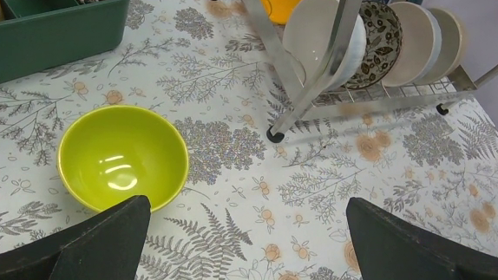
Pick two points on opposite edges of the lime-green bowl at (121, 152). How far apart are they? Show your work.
Physical span: about 10.9 cm
Edges: (58, 158), (187, 158)
Span in pixels = 187 - 58 = 129 px
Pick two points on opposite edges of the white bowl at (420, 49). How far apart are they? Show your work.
Physical span: about 10.1 cm
Edges: (409, 82), (417, 5)
Span in pixels = sqrt((417 - 409)^2 + (82 - 5)^2) = 77 px
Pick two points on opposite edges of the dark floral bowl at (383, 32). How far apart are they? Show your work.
Physical span: about 10.0 cm
Edges: (369, 85), (385, 4)
Span in pixels = sqrt((385 - 369)^2 + (85 - 4)^2) = 83 px
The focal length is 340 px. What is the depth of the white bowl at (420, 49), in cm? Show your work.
Depth = focal length * physical span / span in pixels = 340 * 10.1 / 77 = 44.6 cm
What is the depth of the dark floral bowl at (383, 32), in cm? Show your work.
Depth = focal length * physical span / span in pixels = 340 * 10.0 / 83 = 41.0 cm
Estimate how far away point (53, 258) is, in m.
0.08
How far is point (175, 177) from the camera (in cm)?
32.5
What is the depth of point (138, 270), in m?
0.32
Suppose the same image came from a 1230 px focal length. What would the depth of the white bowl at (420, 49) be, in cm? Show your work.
Depth = focal length * physical span / span in pixels = 1230 * 10.1 / 77 = 161.3 cm
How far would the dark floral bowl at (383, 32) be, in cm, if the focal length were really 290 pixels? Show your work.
Depth = focal length * physical span / span in pixels = 290 * 10.0 / 83 = 34.9 cm
